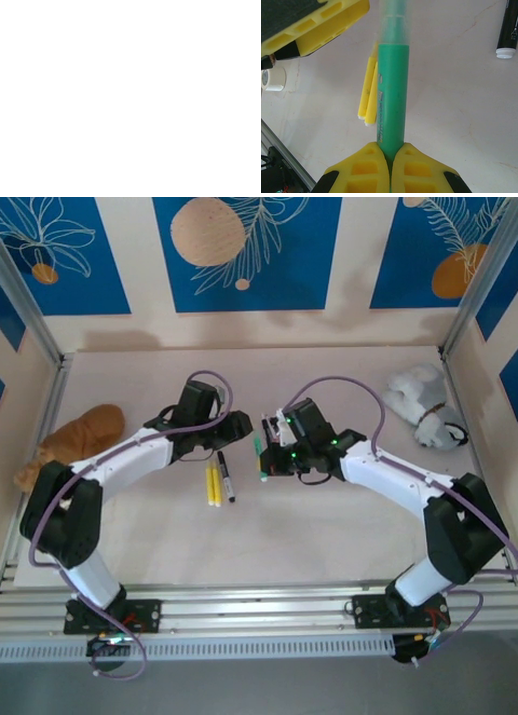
I wonder if the spot at pixel (393,118) is further away from the camera than the spot at pixel (328,53).
=> Nope
Tell me if the spot at pixel (292,114) is farther away than the green marker near (393,101).
=> Yep
Could you work out the distance between the green marker near (393,101) and the translucent green cap near (395,18)? (in inches)
=> 1.6
